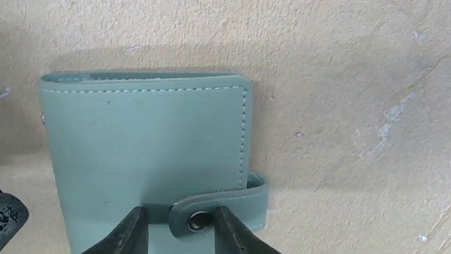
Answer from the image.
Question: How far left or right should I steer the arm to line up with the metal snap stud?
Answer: right 0.008 meters

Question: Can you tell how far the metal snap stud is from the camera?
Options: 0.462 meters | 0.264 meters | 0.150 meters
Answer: 0.150 meters

